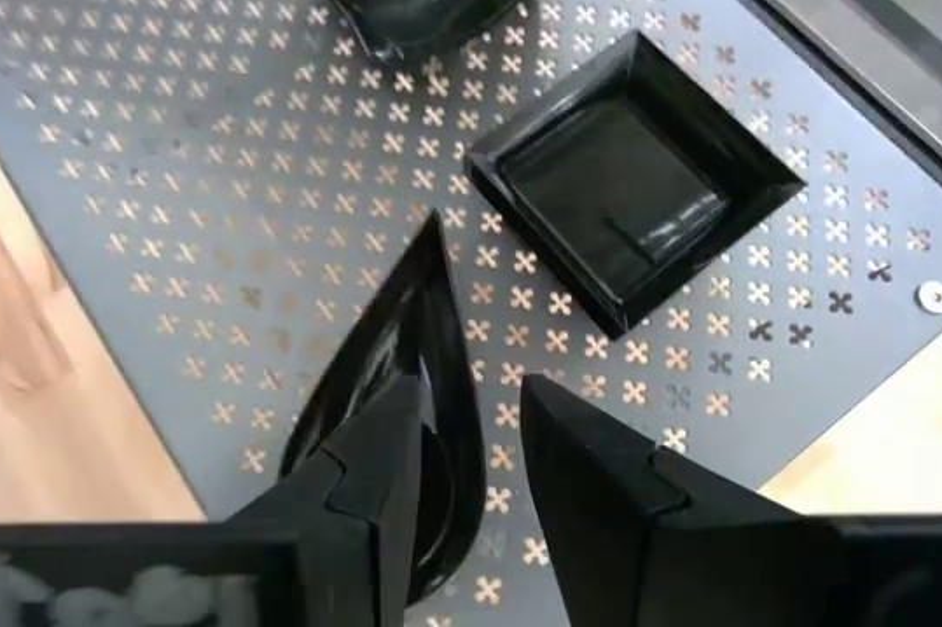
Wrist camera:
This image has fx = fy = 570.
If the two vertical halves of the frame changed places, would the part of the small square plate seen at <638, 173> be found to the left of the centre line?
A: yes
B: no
A: yes

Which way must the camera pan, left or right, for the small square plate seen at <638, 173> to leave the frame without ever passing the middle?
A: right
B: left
B: left

